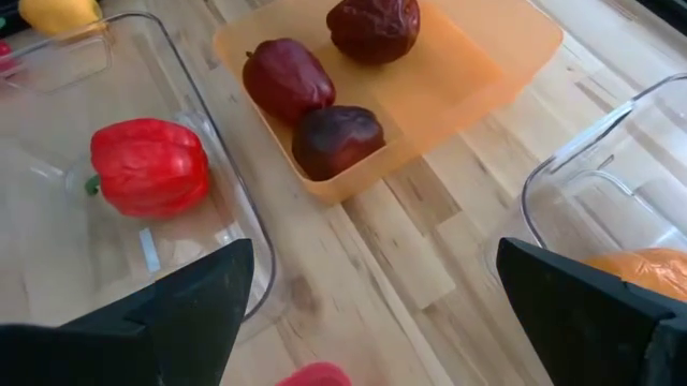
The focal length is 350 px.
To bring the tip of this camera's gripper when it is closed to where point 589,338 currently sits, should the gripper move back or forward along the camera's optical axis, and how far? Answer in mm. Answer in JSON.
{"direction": "back", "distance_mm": 36}

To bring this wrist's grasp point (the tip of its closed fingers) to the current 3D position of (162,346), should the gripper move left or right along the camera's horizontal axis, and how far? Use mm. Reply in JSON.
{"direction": "left", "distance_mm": 45}

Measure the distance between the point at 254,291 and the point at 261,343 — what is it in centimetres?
4.1

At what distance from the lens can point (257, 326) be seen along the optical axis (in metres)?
0.273

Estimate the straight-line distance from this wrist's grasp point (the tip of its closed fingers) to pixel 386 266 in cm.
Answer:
18.4

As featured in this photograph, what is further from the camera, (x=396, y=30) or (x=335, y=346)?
(x=396, y=30)

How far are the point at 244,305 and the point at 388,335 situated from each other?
19.3cm

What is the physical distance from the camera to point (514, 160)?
1.049ft

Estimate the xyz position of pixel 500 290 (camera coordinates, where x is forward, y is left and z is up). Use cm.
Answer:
(27.6, -11.9, -7.6)

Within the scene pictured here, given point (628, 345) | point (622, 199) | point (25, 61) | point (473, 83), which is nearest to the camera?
point (628, 345)

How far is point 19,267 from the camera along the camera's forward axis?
0.299m

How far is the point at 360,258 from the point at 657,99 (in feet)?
1.085

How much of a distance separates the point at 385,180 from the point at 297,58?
13.1 cm

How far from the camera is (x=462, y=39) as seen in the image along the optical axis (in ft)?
1.243

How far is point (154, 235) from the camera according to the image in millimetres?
305

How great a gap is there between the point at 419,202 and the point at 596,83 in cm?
22.6

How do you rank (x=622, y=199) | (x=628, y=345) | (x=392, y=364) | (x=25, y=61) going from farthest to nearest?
(x=25, y=61), (x=622, y=199), (x=392, y=364), (x=628, y=345)

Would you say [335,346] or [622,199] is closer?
[335,346]

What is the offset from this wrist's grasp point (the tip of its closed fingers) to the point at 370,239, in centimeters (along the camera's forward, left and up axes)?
(18.7, -0.7, -2.0)

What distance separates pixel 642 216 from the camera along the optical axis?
29.4 centimetres

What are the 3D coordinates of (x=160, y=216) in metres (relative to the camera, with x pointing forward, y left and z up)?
(0.282, 0.154, -0.018)

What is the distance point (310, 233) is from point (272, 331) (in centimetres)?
8.4

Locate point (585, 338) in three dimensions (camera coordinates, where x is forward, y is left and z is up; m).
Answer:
(0.074, -0.050, -0.031)

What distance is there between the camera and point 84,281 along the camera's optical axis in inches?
11.50

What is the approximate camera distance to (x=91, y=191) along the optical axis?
1.056 feet

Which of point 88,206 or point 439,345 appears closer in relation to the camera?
point 439,345

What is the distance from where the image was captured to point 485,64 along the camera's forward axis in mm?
364
